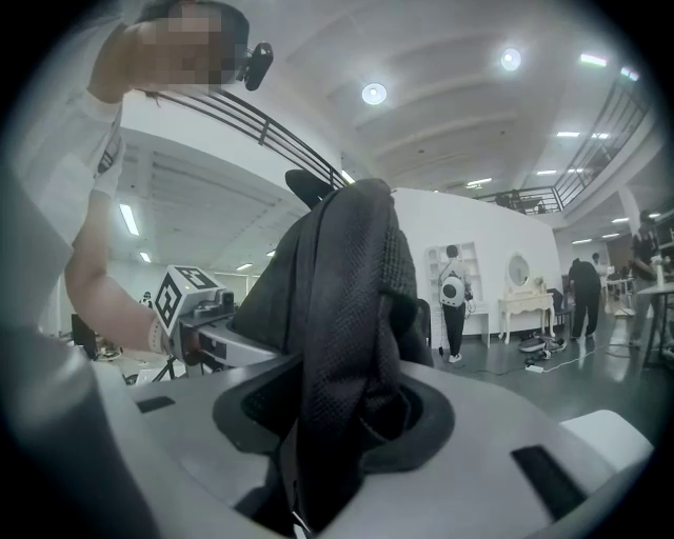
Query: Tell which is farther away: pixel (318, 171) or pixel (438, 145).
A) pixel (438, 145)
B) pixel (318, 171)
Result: A
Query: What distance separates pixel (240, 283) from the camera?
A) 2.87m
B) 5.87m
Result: B
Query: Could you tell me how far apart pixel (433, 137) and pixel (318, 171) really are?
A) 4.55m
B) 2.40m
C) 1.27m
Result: A
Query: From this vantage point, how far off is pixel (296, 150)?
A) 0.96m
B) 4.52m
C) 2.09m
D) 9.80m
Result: C
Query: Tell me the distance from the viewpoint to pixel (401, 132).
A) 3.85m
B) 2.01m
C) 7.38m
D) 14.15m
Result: A
